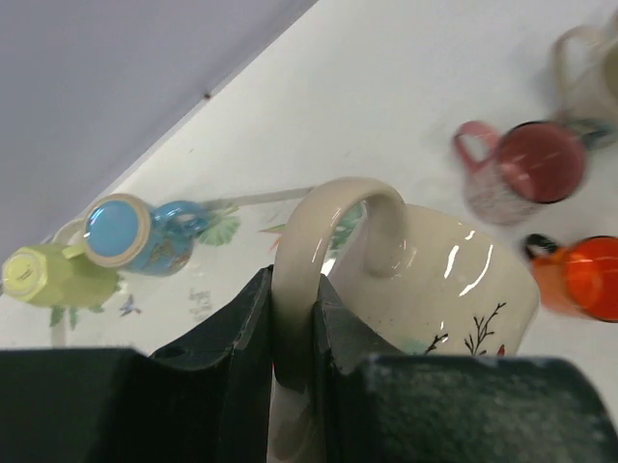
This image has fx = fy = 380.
<question>Which edge of the photo, right or left, is the black handle @ column 535, row 243 farther from?</question>
<answer>left</answer>
<question>If a pointer moved straight across the picture from left to right, would it pass the cream mug @ column 436, row 286 before the pink mug @ column 533, row 166?</question>
<answer>yes</answer>
<question>Reading this image like a line of Arabic text, which would you reach first, the cream mug @ column 436, row 286 or the black handle @ column 535, row 243?</question>
<answer>the black handle</answer>
<question>Would it be wrong to deny that the pink mug @ column 533, row 166 is to the left of the blue mug @ column 136, row 236, from the camera's perspective?</question>
<answer>no</answer>
<question>Which side should I shove the blue mug @ column 136, row 236 from, right or left, so it slides out of the frame across the more distant side edge?</question>
<answer>left</answer>
